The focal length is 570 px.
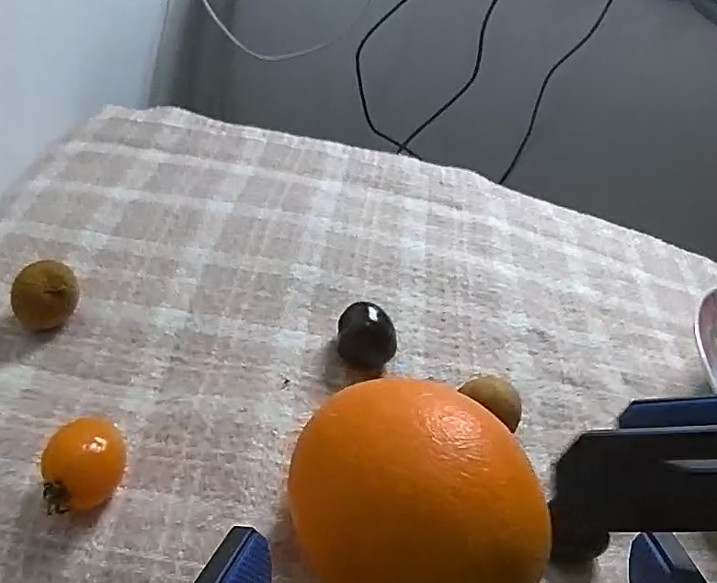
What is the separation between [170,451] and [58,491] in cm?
4.2

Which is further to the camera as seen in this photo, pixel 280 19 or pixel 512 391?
pixel 280 19

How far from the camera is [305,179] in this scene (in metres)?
0.304

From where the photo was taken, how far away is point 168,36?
46.7cm

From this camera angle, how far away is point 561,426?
0.701 feet

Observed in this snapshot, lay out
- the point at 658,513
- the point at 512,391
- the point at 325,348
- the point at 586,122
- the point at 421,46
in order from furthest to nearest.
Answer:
the point at 586,122 → the point at 421,46 → the point at 325,348 → the point at 512,391 → the point at 658,513

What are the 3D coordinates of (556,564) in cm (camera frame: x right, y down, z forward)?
(6.5, 9.0, 16.4)

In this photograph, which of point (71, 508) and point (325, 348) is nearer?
point (71, 508)

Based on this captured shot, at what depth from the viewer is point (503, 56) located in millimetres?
538

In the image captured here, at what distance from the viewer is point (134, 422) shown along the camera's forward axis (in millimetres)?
174

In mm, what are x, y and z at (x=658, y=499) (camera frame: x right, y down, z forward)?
(51, 35, 82)

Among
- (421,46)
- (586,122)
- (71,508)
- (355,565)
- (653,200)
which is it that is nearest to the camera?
(355,565)

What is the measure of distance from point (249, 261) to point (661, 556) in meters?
0.199

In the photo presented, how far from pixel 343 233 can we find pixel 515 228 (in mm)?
107

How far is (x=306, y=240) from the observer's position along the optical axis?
0.263m

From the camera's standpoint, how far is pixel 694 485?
0.077 m

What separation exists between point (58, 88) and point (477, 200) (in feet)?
0.886

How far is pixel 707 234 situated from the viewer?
666 mm

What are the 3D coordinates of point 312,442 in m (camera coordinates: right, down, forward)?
(-0.011, 0.036, 0.132)

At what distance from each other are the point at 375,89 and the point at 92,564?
52.6cm

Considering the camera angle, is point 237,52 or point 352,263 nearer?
point 352,263

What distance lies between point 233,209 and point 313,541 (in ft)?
0.604

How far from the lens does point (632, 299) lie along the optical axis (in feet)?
0.974
